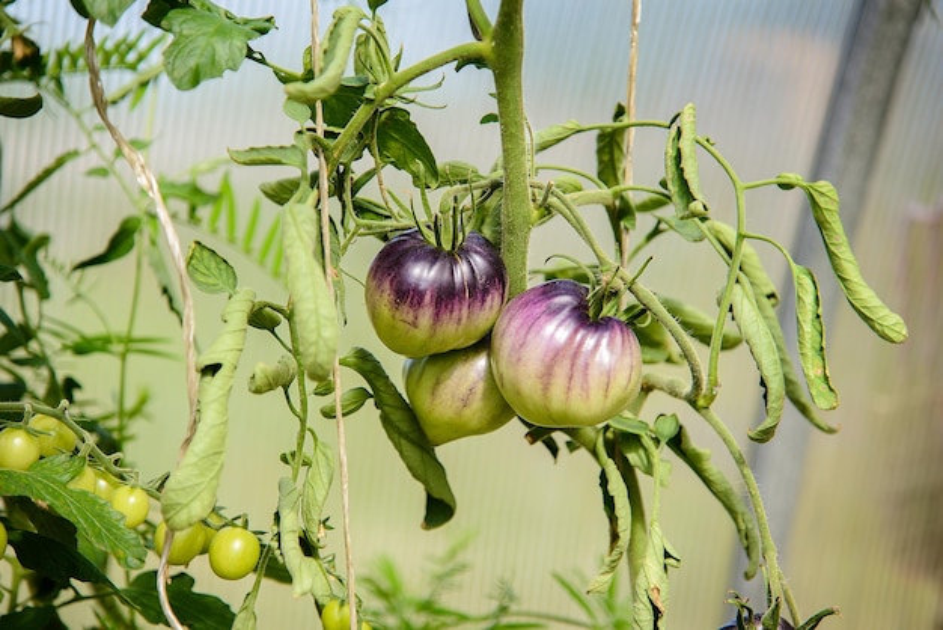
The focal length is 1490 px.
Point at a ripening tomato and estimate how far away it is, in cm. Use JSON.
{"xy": [564, 357], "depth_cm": 73.4}
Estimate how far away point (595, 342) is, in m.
0.741
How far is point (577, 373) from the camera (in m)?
0.736
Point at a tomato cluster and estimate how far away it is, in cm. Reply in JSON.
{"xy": [496, 342], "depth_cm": 76.0}
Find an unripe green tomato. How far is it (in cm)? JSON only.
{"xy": [455, 394], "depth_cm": 78.7}
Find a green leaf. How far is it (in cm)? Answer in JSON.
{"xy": [210, 425], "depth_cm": 64.1}
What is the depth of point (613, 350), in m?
0.743
